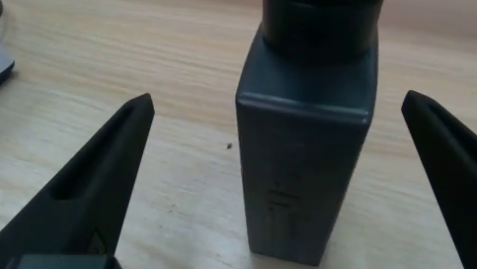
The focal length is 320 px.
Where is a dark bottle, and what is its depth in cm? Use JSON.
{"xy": [307, 86], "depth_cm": 8.1}
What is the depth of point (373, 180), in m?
0.186
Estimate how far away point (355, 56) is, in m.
0.083
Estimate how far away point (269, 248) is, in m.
0.145
